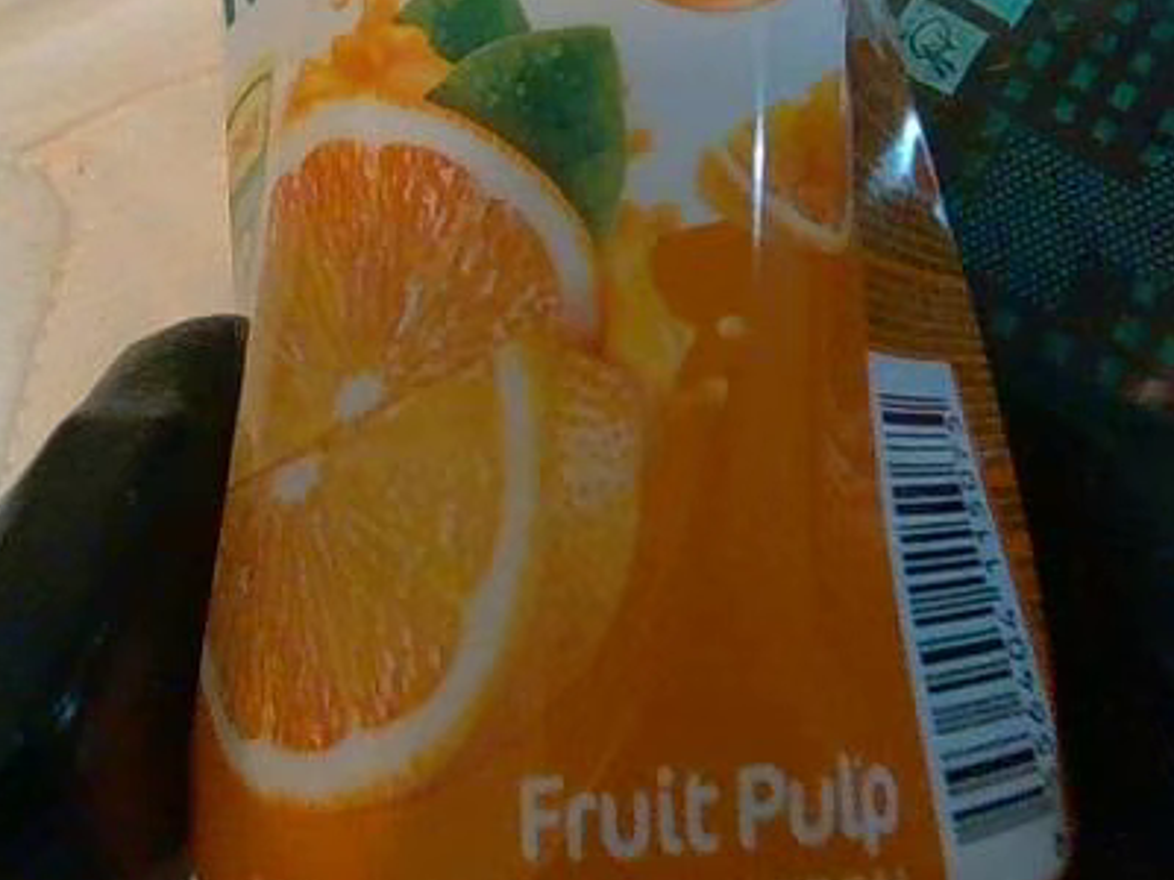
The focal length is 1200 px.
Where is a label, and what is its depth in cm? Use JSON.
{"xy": [582, 679], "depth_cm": 5.8}
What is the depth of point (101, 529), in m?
0.06
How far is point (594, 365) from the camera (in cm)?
6.2
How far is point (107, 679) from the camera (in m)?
0.06
